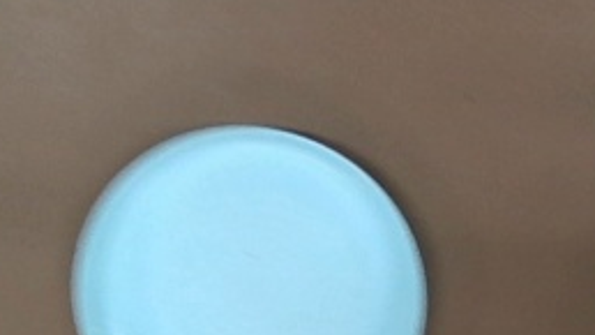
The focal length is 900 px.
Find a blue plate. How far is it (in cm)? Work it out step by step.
Location: (250, 287)
Endpoints: (74, 294), (425, 294)
Size in pixels = 425 - 74 = 351 px
Physical size ≈ 18.8 cm
Depth = focal length * physical size / size in pixels = 900 * 18.8 / 351 = 48.2 cm
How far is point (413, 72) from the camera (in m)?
0.476
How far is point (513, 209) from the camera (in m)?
0.488
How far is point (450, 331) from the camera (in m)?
0.500
